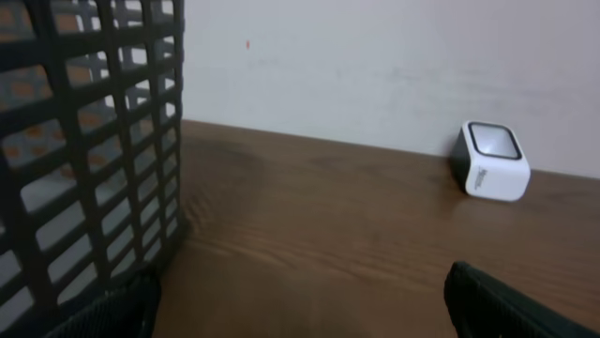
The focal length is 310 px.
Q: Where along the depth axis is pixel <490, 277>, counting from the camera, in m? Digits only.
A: 0.080
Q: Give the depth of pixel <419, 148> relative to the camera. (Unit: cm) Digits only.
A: 58.8
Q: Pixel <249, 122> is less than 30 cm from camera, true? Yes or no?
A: no
